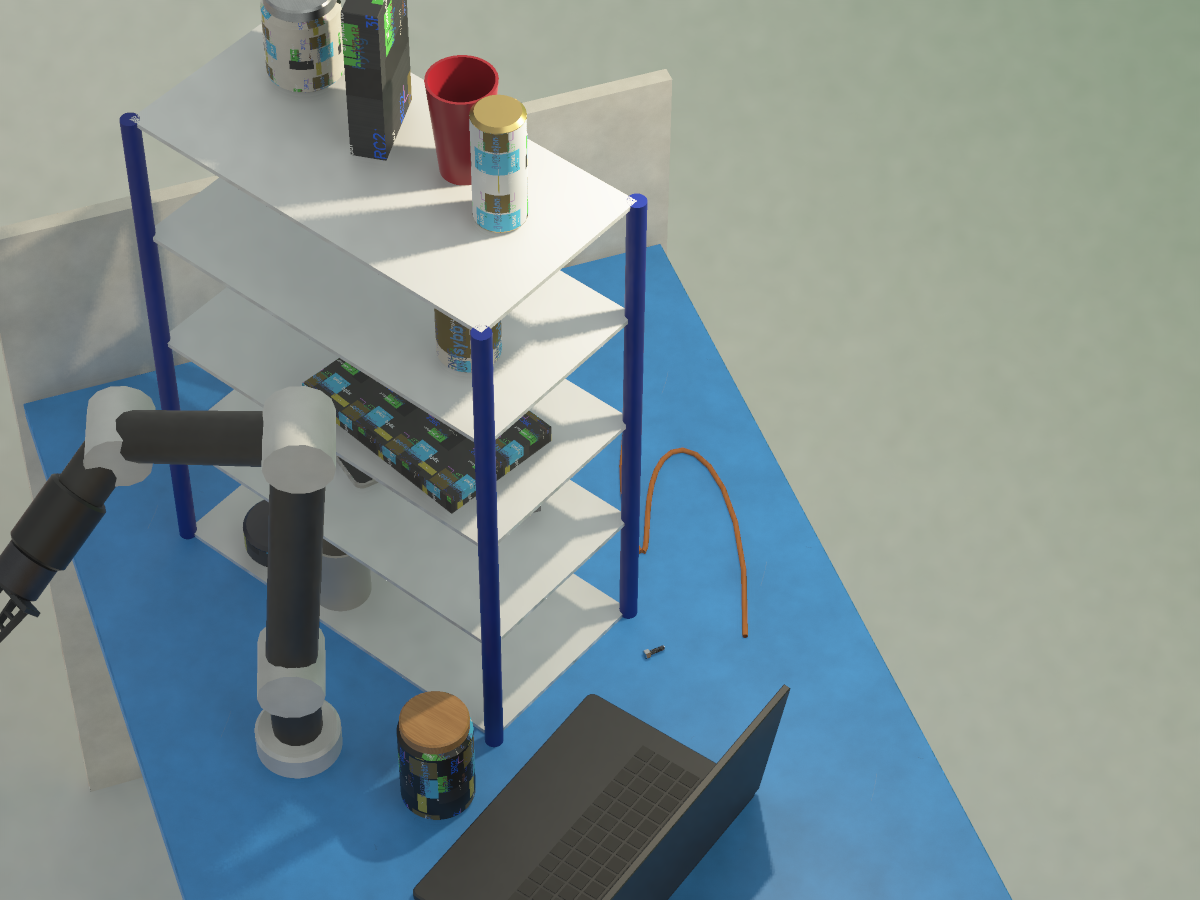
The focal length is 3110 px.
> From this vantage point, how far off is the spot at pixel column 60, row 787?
4.23 metres
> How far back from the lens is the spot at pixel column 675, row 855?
3.09 metres
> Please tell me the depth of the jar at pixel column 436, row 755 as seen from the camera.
3.17 metres
